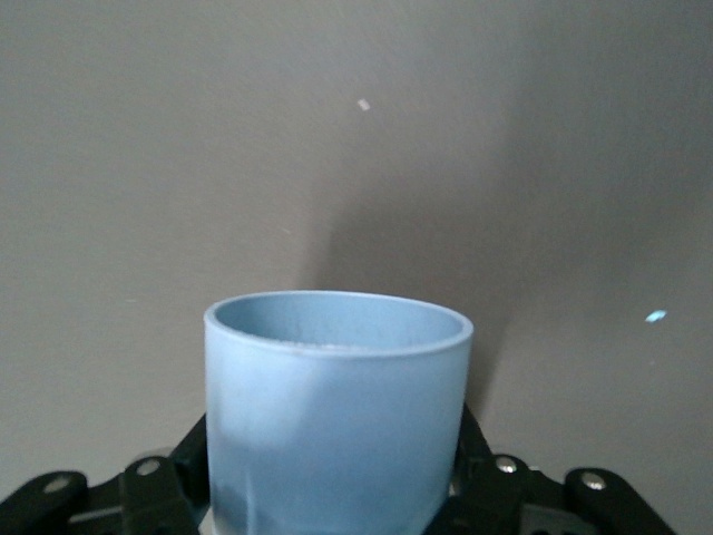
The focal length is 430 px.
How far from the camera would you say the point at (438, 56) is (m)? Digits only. 0.181
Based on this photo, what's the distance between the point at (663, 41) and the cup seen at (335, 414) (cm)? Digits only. 19.3
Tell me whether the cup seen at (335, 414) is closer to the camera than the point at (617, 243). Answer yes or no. yes
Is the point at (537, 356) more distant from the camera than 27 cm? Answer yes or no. no
